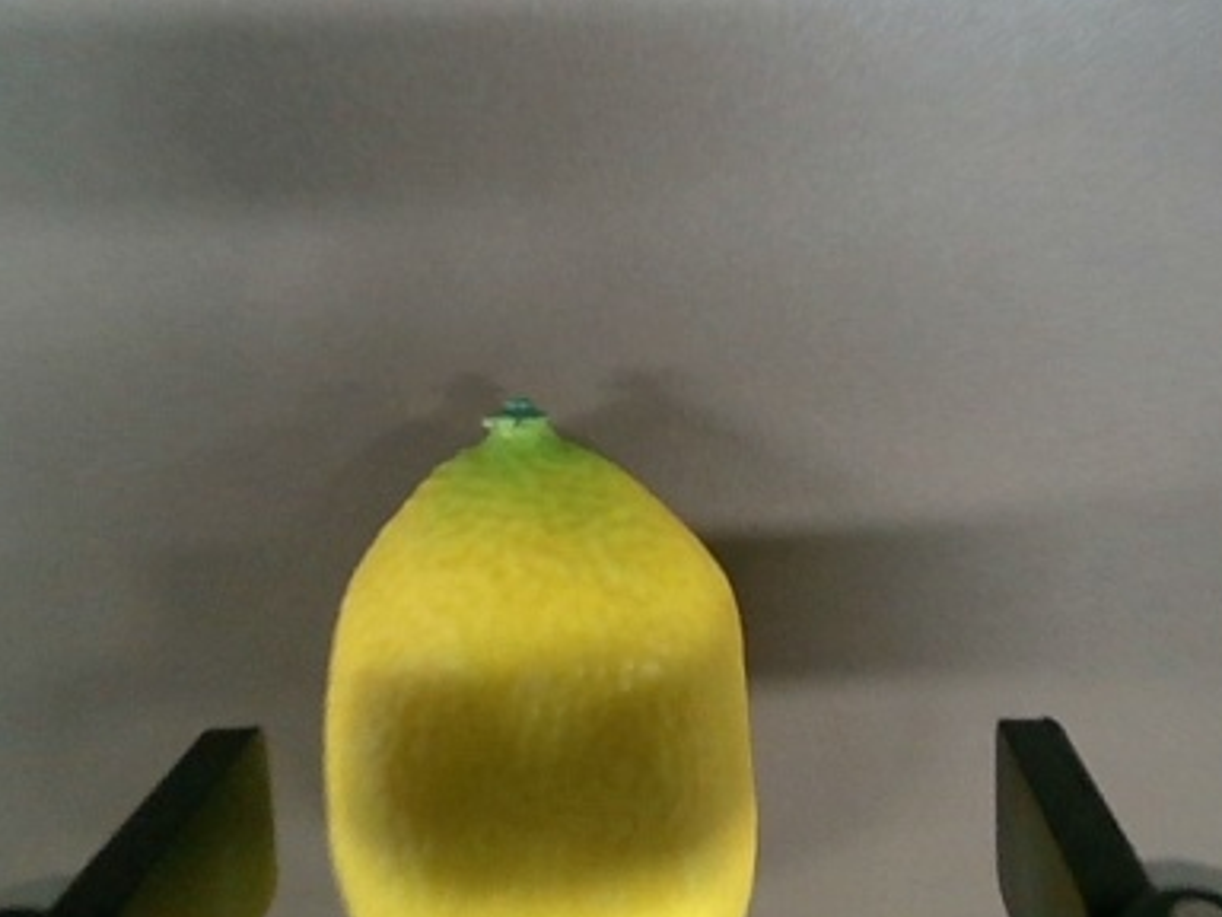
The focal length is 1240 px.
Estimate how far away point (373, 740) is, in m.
0.153
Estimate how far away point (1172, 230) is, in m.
0.193
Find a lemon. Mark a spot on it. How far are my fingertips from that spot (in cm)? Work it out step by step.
Where the fingertips would meet: pixel (635, 737), depth ≈ 16.4 cm
Lemon: pixel (542, 816), depth ≈ 14.9 cm
Forward = object depth - fingertip depth = 14.9 - 16.4 = -1.5 cm
Right of the fingertips ≈ -1.0 cm
Down from the fingertips ≈ 0.4 cm
Total distance = √(forward² + right² + down²) = √((-1.5)² + (-1.0)² + 0.4²) = 1.8 cm
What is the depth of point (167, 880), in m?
0.120
